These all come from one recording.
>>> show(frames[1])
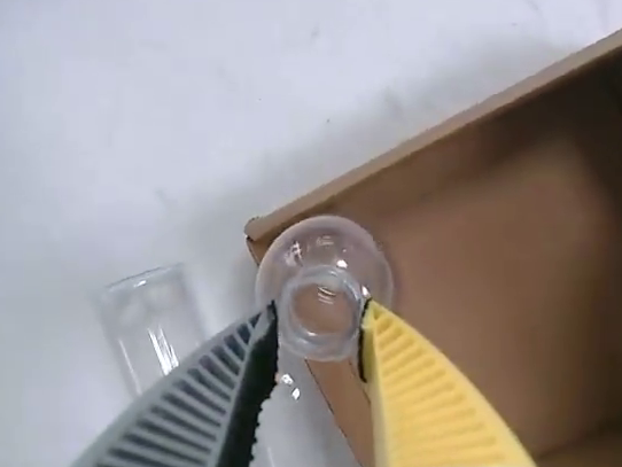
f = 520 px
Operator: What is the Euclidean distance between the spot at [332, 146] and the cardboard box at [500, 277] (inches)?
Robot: 3.6 in
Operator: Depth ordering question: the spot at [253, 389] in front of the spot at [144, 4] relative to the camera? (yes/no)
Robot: yes
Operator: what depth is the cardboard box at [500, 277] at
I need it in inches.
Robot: 8.6 in
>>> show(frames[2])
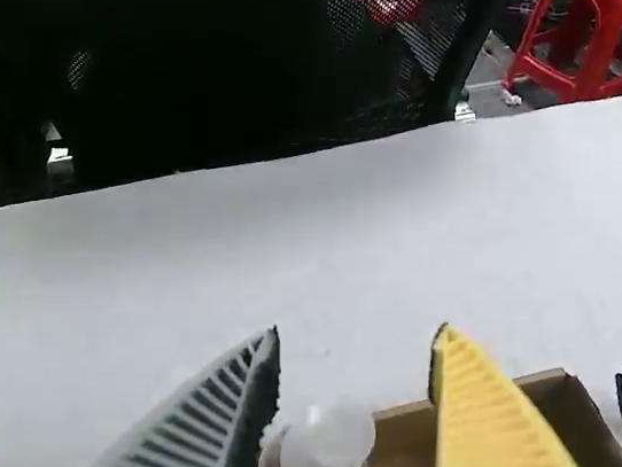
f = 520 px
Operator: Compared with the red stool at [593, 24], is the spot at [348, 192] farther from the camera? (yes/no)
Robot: no
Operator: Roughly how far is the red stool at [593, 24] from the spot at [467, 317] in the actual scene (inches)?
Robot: 51.0 in
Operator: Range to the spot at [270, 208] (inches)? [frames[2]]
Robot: 14.6 in
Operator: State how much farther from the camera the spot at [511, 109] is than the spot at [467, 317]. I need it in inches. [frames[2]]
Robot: 40.7 in
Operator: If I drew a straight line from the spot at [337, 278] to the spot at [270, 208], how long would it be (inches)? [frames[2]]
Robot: 3.0 in
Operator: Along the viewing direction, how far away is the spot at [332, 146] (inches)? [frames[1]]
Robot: 8.8 in
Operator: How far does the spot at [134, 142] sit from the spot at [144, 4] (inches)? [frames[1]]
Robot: 2.3 in
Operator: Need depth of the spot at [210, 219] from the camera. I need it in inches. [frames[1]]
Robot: 9.0 in
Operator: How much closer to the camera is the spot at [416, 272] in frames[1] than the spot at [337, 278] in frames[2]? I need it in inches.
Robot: 4.3 in
